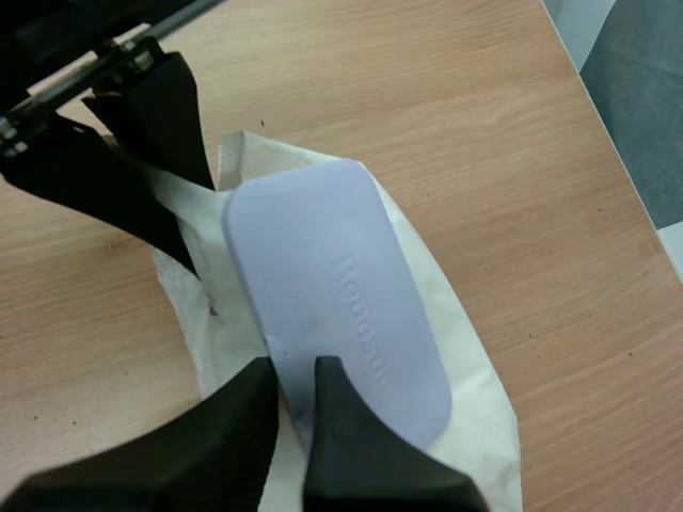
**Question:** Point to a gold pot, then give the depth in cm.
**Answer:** I don't see a gold pot.

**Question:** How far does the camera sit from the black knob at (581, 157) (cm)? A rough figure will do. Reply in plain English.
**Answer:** I'd need a view that shows the black knob, and this one doesn't.

